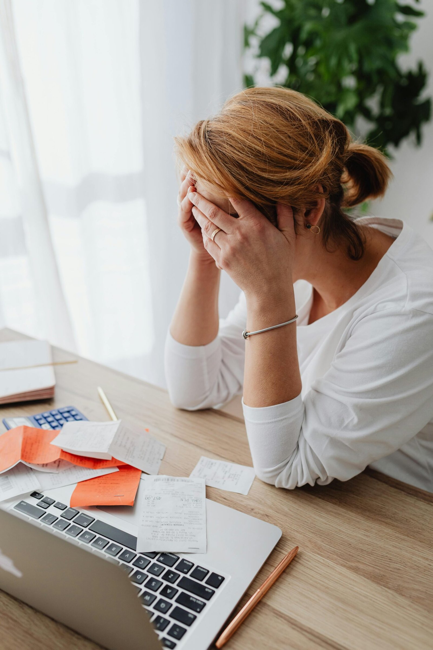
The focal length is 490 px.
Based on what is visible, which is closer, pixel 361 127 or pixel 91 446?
pixel 91 446

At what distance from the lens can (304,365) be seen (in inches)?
41.8

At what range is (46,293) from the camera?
6.34 feet

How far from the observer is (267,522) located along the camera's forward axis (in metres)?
0.74

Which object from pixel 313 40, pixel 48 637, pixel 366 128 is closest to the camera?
pixel 48 637

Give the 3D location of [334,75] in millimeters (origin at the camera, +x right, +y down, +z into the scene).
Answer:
(521, -1103, 2168)

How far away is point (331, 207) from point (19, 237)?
125 cm

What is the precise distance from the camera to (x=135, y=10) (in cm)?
191

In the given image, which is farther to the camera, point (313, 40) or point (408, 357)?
point (313, 40)

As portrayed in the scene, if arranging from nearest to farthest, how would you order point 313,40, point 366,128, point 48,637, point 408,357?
1. point 48,637
2. point 408,357
3. point 313,40
4. point 366,128

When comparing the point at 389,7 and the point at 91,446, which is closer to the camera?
the point at 91,446

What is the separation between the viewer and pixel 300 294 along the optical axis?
117 cm

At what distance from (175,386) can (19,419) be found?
0.31m

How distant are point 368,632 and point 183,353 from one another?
2.07 feet

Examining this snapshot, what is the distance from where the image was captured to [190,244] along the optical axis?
1.04 m

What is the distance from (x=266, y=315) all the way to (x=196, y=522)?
34 centimetres

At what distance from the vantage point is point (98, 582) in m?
0.49

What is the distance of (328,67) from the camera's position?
2.09m

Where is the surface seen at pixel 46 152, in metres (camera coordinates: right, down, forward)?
(-0.62, -0.63, 1.79)

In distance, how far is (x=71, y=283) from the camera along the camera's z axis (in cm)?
201

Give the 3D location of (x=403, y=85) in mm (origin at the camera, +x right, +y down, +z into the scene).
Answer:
(893, -1141, 2342)

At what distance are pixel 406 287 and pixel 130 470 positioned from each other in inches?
21.8

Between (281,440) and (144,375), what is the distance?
1657mm
